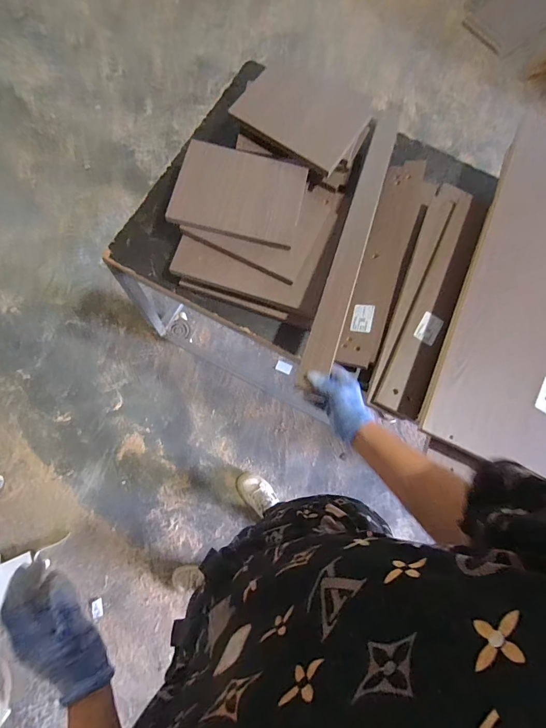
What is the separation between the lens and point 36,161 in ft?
4.839

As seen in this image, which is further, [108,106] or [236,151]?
[108,106]

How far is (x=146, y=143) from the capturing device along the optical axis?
1.550 meters

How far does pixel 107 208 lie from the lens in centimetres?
143.5

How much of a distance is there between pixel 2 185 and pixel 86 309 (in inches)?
24.93

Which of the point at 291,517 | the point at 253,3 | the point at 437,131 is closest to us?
the point at 291,517

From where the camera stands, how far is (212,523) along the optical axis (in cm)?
119.1

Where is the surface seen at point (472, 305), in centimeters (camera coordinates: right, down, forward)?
(33.3, -9.8, 60.9)

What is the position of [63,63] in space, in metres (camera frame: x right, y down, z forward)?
(-0.918, -1.314, 1.602)

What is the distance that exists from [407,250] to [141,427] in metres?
0.977

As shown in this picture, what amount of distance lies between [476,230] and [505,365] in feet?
0.969

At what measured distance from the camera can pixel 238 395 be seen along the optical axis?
127.7cm

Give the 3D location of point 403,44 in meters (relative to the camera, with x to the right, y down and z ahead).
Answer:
(0.626, -1.534, 1.758)

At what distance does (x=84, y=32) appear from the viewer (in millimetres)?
1665

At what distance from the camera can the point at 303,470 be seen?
1.243 metres

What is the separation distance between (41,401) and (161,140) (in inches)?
45.92

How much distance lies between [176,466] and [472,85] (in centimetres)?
199.6

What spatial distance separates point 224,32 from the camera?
67.66 inches

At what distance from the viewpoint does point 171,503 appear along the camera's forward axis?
1190 millimetres

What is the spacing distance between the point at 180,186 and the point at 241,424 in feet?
2.607

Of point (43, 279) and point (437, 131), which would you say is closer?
point (43, 279)

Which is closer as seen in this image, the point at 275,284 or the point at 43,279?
the point at 275,284

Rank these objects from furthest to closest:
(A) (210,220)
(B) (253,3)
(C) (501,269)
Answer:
(B) (253,3) > (A) (210,220) > (C) (501,269)
